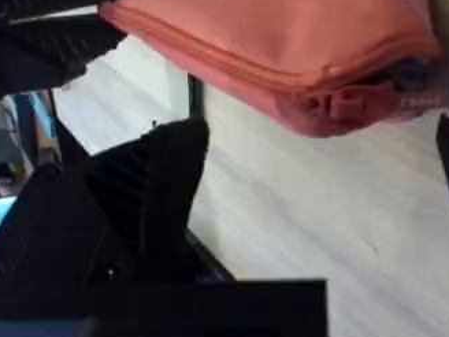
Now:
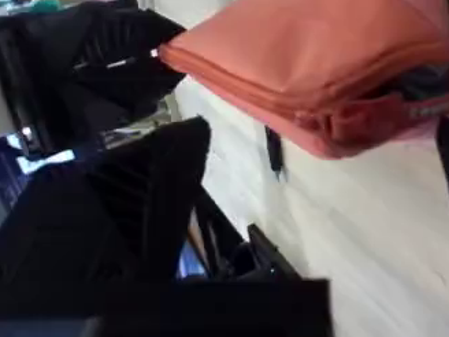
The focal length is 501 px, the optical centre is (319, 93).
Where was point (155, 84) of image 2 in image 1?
[91, 44]
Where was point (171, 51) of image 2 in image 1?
[122, 10]
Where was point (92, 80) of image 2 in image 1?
[16, 32]
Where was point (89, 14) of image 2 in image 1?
out of view
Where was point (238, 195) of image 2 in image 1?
hidden
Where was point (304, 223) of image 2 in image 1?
[220, 195]
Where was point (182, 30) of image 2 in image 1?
out of view
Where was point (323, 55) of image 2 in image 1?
[316, 36]
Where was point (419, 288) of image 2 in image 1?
[348, 258]
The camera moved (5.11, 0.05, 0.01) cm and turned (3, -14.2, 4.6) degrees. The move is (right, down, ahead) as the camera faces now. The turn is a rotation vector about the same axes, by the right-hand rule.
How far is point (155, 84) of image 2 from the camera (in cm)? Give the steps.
Same point in image 1: (91, 44)
Lens distortion: small
Corrected for the turn = (91, 44) rotated by (-3, 14.2, -4.6) degrees = (227, 85)
Shift in x = 227 - 155 = 72 px
Pixels from centre = 227 - 319 = -92 px
Depth = (focal length * move right - pixels from centre * move ahead) / shift = (501 * 5.11 - (-92) * 0.01) / 72 = (2560.11 - (-0.92)) / 72 = 2561.03 / 72 = 35.6 cm
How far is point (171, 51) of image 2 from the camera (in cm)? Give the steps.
Same point in image 1: (122, 10)
Lens distortion: small
Corrected for the turn = (122, 10) rotated by (-3, 14.2, -4.6) degrees = (251, 51)
Shift in x = 251 - 171 = 80 px
Pixels from centre = 251 - 319 = -68 px
Depth = (focal length * move right - pixels from centre * move ahead) / shift = (501 * 5.11 - (-68) * 0.01) / 80 = (2560.11 - (-0.68)) / 80 = 2560.79 / 80 = 32.0 cm
